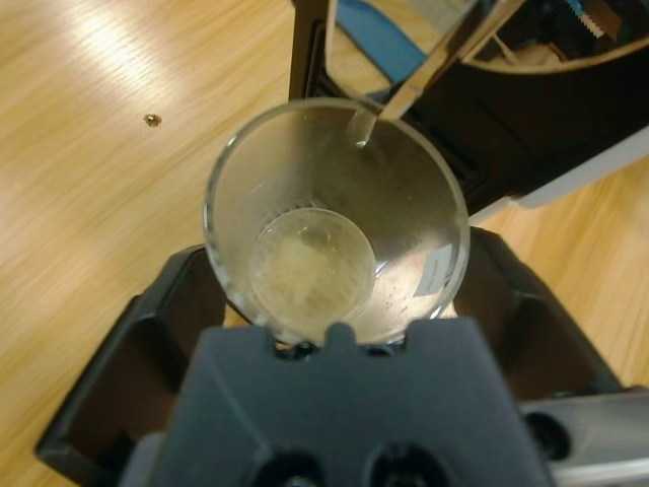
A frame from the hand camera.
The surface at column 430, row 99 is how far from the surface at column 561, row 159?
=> 1.4 in
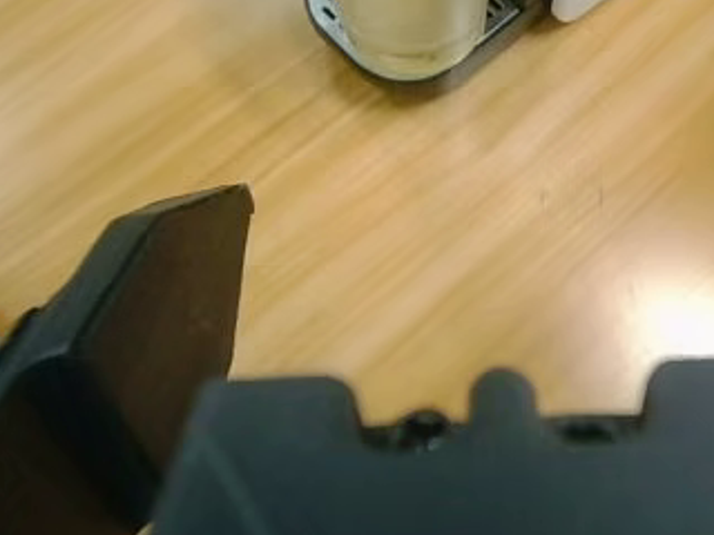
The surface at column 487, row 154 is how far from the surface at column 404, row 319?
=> 3.4 in
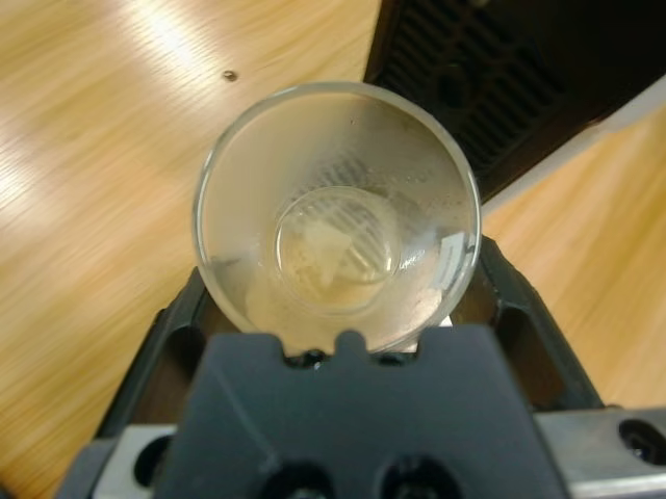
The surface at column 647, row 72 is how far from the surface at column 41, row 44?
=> 12.1 in
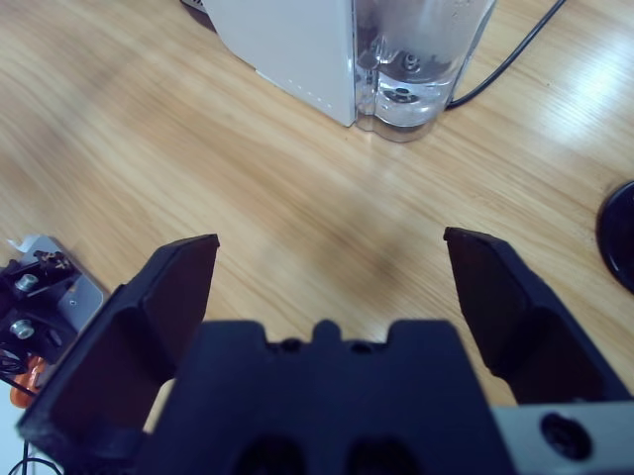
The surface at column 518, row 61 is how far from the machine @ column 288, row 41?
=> 8.9 in
